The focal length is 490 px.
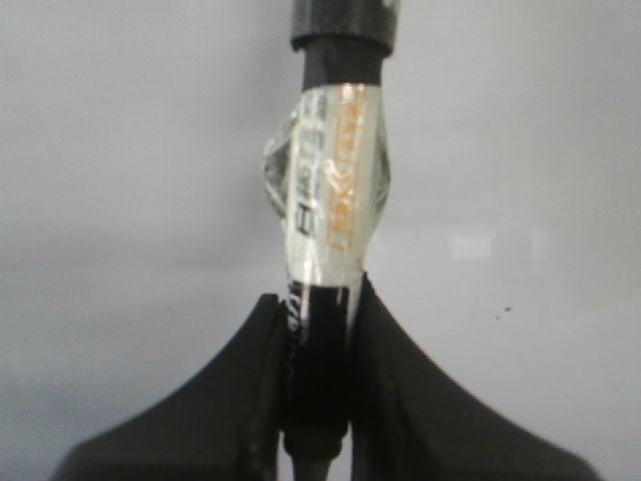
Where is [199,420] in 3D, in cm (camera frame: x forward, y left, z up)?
(6.9, 1.7, -2.8)

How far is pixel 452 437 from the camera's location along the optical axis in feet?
0.218

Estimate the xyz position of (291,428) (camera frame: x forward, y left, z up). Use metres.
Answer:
(0.101, 0.006, -0.043)

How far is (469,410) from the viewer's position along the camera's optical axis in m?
0.074

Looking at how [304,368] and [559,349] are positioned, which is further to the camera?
[559,349]

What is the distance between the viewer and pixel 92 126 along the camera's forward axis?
0.204 meters

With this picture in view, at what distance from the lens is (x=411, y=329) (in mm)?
247

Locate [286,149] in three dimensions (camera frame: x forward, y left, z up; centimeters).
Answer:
(10.1, 0.7, 1.4)

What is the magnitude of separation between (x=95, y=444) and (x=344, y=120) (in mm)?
65

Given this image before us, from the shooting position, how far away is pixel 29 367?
240 mm

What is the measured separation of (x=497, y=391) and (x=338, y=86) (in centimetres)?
22.1

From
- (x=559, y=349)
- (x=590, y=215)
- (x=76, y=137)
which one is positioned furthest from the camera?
(x=559, y=349)

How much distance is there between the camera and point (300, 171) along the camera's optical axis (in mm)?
95

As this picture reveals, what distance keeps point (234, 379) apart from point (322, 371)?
24 millimetres

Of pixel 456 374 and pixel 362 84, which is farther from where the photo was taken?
pixel 456 374

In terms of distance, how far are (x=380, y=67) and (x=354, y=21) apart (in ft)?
0.035

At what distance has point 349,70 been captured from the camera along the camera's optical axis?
0.091 m

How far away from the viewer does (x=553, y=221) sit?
228mm

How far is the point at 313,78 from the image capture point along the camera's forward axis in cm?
9.3

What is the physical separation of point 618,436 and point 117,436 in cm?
29.2

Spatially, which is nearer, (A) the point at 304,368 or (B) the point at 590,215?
(A) the point at 304,368

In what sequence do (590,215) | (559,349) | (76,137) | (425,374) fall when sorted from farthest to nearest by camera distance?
1. (559,349)
2. (590,215)
3. (76,137)
4. (425,374)
